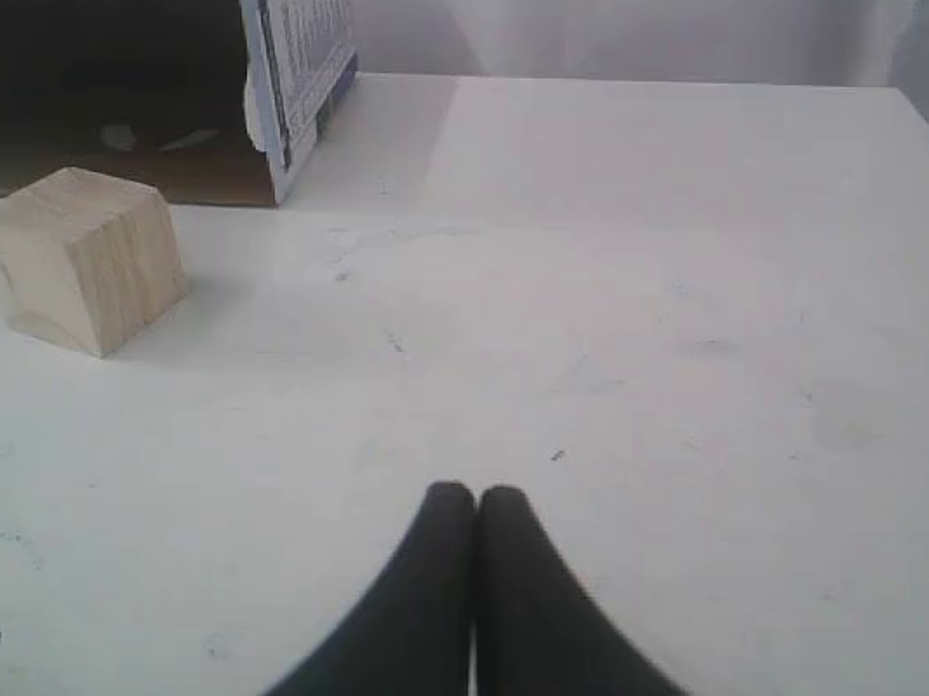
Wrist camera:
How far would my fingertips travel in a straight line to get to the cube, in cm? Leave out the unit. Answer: 31.0
